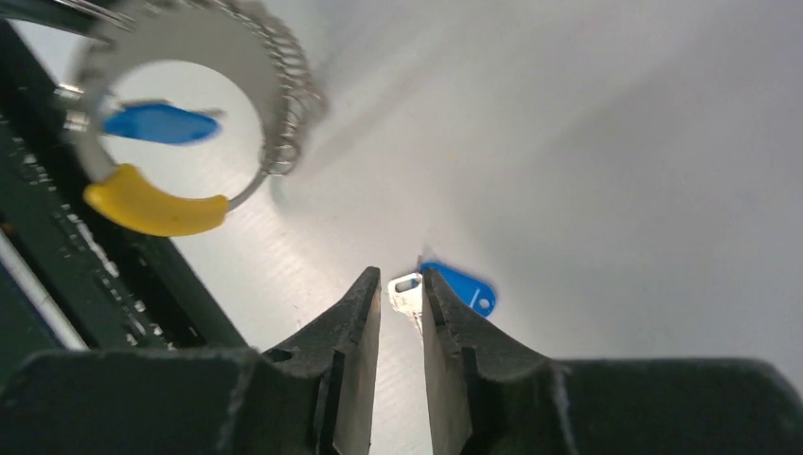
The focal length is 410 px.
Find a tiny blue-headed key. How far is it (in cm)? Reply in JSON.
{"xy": [472, 289], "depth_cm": 22.5}
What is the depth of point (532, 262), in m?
0.223
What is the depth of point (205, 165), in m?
0.238
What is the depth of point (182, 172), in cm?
24.0
